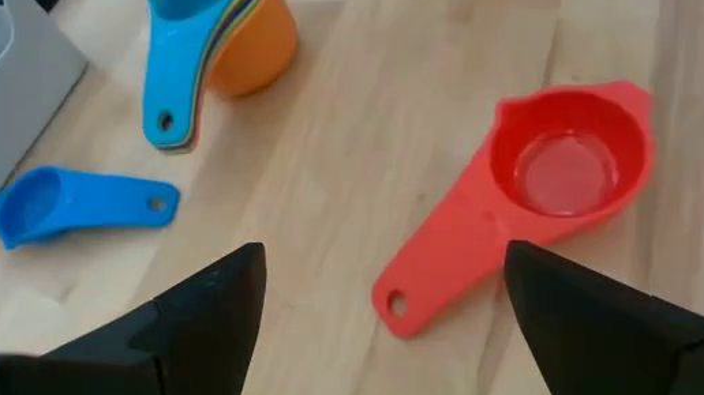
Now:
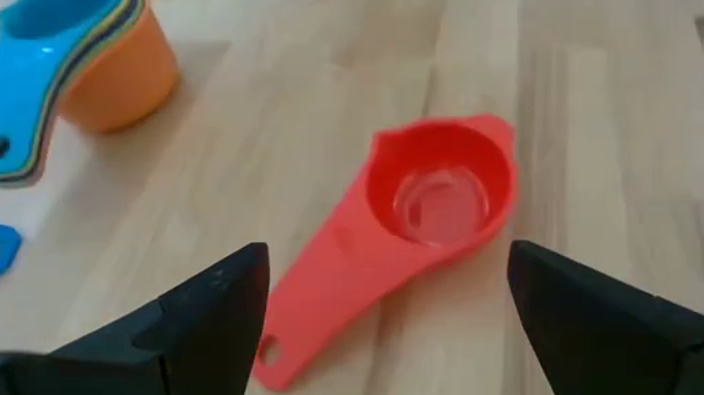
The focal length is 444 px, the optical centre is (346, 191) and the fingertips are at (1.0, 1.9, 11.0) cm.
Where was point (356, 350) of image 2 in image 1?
[477, 305]
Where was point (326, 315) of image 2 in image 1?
[451, 276]
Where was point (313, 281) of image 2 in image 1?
[438, 245]
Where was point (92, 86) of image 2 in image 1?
[228, 58]
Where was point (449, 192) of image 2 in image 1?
[577, 159]
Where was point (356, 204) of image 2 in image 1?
[480, 173]
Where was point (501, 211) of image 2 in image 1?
[629, 186]
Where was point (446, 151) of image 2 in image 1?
[575, 118]
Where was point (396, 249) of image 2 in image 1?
[518, 219]
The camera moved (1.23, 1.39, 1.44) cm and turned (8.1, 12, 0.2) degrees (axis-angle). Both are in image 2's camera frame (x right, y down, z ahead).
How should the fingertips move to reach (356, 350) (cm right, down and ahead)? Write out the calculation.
Match in image 1: (477, 305)
Lens distortion: small
With the camera's turn undone = (477, 305) rotated by (-8.1, -12, -0.2) degrees = (385, 369)
Disparity in x = 385 - 356 = 29 px
Pixels from centre = 385 - 346 = 39 px
Depth = (focal length * move right - pixels from centre * move ahead) / disparity = (444 * 1.23 - 39 * 1.44) / 29 = (546.12 - 56.16) / 29 = 489.96 / 29 = 16.9 cm
Right of the camera = (x - centre x) * depth / focal length = (356 - 346) * 16.9 / 444 = 0.4 cm
Down from the camera = (y - centre y) * depth / focal length = (350 - 191) * 16.9 / 444 = 6.1 cm
From the fingertips = (right, down, depth) - fingertips = (0.4, 6.1, 16.9) - (1.0, 1.9, 11.0) = (-0.6, 4.2, 5.9) cm
Between the fingers? no
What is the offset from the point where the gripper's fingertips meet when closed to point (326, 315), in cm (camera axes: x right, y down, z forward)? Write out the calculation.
Match in image 1: (451, 276)
Lens distortion: small
With the camera's turn undone = (451, 276) rotated by (-8.1, -12, -0.2) degrees = (358, 340)
Disparity in x = 358 - 326 = 32 px
Pixels from centre = 358 - 346 = 12 px
Depth = (focal length * move right - pixels from centre * move ahead) / disparity = (444 * 1.23 - 12 * 1.44) / 32 = (546.12 - 17.28) / 32 = 528.84 / 32 = 16.5 cm
Right of the camera = (x - centre x) * depth / focal length = (326 - 346) * 16.5 / 444 = -0.7 cm
Down from the camera = (y - centre y) * depth / focal length = (315 - 191) * 16.5 / 444 = 4.6 cm
From the fingertips = (right, down, depth) - fingertips = (-0.7, 4.6, 16.5) - (1.0, 1.9, 11.0) = (-1.7, 2.7, 5.5) cm
Between the fingers? no
